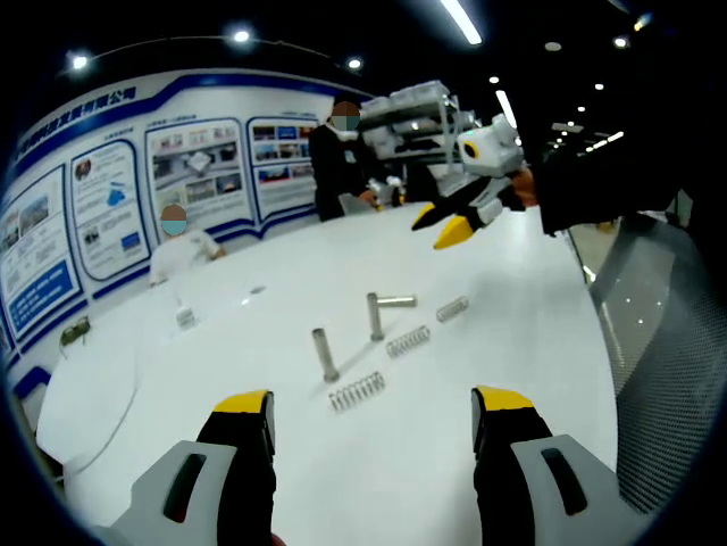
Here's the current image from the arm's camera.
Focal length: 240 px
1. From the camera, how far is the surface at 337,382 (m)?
0.222
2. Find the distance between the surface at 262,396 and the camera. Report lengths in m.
0.092
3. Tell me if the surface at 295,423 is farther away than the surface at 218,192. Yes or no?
no
